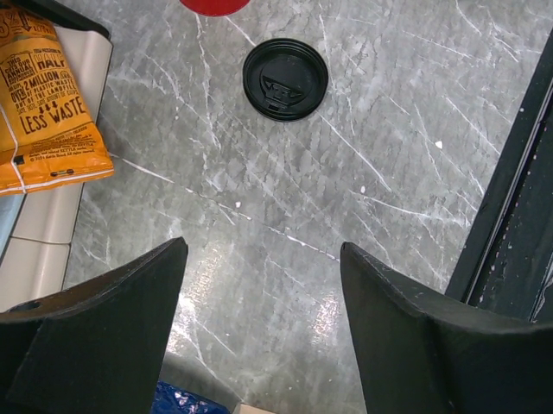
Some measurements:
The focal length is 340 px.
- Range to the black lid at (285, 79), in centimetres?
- It's roughly 37.4 centimetres from the lens.
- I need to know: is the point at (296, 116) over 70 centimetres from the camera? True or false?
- False.
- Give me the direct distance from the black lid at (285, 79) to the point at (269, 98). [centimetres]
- approx 2.9 centimetres
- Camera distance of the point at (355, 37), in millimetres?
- Roughly 400 millimetres.
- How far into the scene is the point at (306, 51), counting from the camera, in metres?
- The depth is 0.372 metres.
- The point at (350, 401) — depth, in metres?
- Roughly 0.368 metres.
